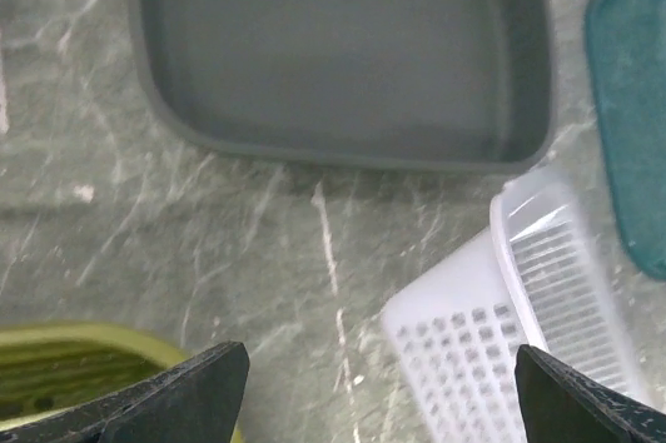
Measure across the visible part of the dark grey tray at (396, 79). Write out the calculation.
Physical span ≈ 34.6 cm
Edge pixels: (143, 81), (552, 81)
Apparent span = 552 - 143 = 409 px
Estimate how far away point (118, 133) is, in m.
0.376
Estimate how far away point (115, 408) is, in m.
0.090
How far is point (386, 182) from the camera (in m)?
0.454
